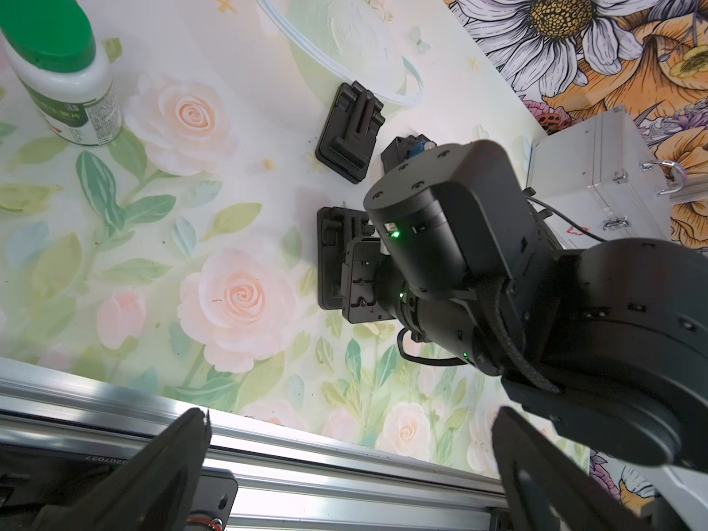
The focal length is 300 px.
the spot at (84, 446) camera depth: 23 centimetres
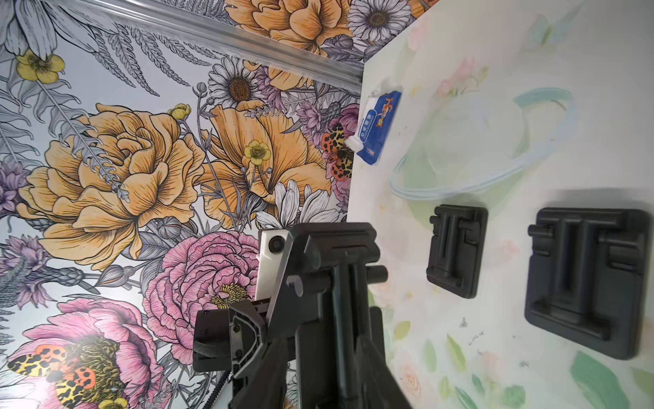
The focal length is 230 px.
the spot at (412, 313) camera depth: 40 centimetres
